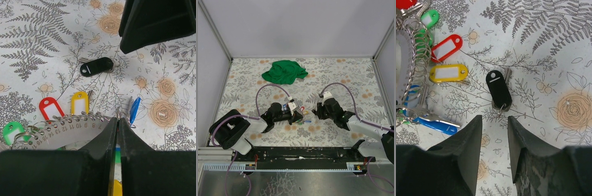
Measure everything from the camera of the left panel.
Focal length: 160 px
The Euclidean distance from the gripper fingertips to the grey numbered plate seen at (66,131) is 5.2 centimeters.
